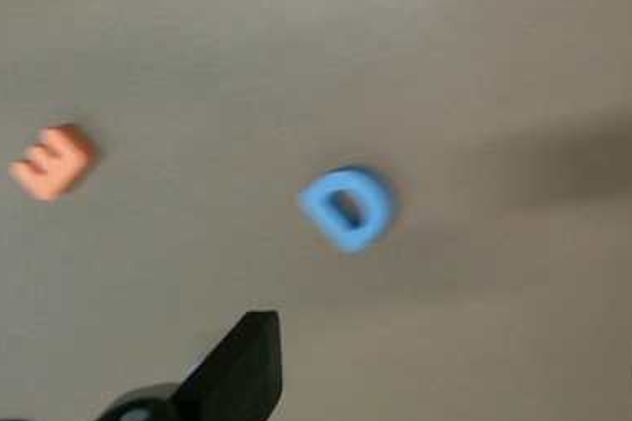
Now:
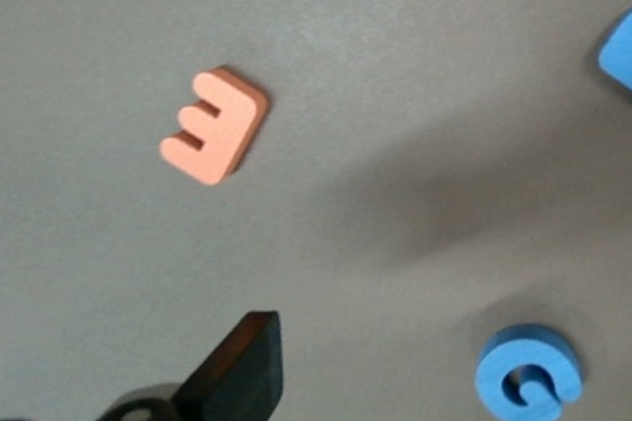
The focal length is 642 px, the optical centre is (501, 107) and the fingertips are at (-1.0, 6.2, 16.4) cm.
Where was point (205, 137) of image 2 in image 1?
[42, 170]
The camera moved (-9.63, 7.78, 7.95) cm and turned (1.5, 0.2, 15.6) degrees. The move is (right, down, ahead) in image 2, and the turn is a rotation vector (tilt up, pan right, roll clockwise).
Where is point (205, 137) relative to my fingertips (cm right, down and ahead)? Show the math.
Same point in image 1: (42, 170)
Lens distortion: small
With the camera's turn undone = (42, 170) rotated by (-1.5, -0.2, -15.6) degrees = (73, 310)
Parallax in y = 310 − 137 = 173 px
Pixels from centre = 310 − 107 = 203 px
Depth = (focal length × move down − pixels from centre × move ahead) ÷ parallax = (642 × 7.78 − 203 × 7.95) ÷ 173 = (4994.76 − 1613.85) ÷ 173 = 3380.91 ÷ 173 = 19.5 cm
Right of the camera = (x − centre x) × depth ÷ focal length = (205 − 501) × 19.5 ÷ 642 = -9.0 cm
Down from the camera = (y − centre y) × depth ÷ focal length = (137 − 107) × 19.5 ÷ 642 = 0.9 cm
Offset = (right, down, depth) − fingertips = (-9.0, 0.9, 19.5) − (-1.0, 6.2, 16.4) = (-8.0, -5.3, 3.1) cm
Between the fingers? no
